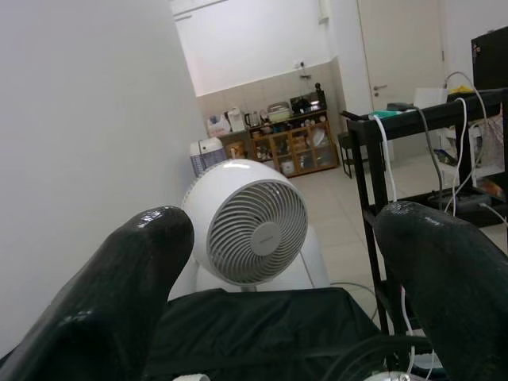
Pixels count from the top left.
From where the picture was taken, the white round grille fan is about 25.4 inches away.
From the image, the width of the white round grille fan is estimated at 11.0 inches.
